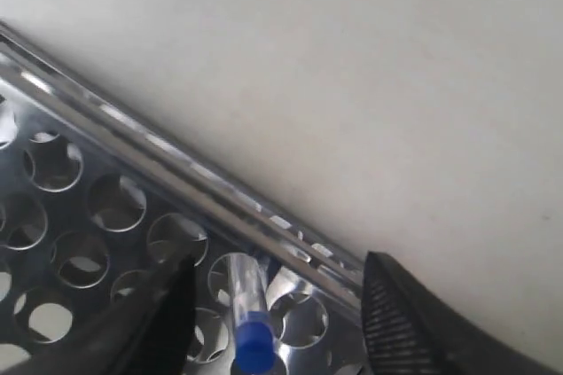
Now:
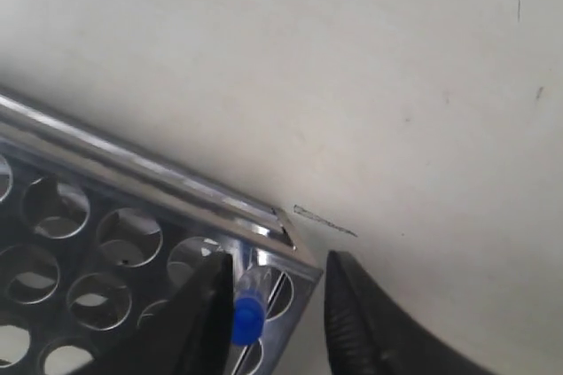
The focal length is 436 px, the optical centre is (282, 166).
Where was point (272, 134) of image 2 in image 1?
[406, 212]
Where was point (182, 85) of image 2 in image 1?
[327, 155]
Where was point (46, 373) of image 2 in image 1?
out of view
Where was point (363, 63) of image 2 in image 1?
[509, 156]
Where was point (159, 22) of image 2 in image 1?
[317, 96]
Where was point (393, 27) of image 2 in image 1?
[545, 125]
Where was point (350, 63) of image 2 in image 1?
[495, 154]
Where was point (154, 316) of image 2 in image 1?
on the gripper
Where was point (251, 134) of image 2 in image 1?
[385, 209]
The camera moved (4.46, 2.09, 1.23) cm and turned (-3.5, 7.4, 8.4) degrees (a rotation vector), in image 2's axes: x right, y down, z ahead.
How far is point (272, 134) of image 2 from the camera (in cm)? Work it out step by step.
Same point in image 1: (406, 212)
Lens distortion: small
Without the rotation = (406, 212) rotated by (3.5, -7.4, -8.4) degrees = (350, 170)
Disparity in x = 350 − 272 = 78 px
Pixels from centre = 350 − 282 = 68 px
Depth = (focal length × move right − pixels from centre × move ahead) / disparity = (436 × 4.46 − 68 × 1.23) / 78 = (1944.56 − 83.64) / 78 = 1860.92 / 78 = 23.9 cm
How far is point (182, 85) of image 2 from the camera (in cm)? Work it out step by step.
Same point in image 1: (327, 155)
Lens distortion: small
Without the rotation = (327, 155) rotated by (3.5, -7.4, -8.4) degrees = (267, 126)
Disparity in x = 267 − 182 = 85 px
Pixels from centre = 267 − 282 = -15 px
Depth = (focal length × move right − pixels from centre × move ahead) / disparity = (436 × 4.46 − (-15) × 1.23) / 85 = (1944.56 − (-18.45)) / 85 = 1963.01 / 85 = 23.1 cm
